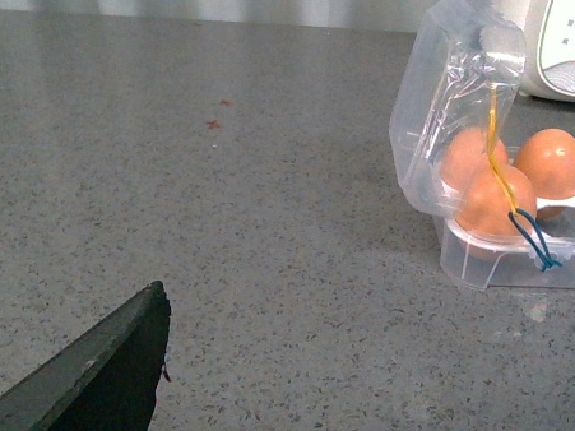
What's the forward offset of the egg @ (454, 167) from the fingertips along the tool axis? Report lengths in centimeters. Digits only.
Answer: 14.7
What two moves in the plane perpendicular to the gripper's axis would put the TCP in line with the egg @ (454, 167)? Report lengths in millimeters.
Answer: right 52, then down 45
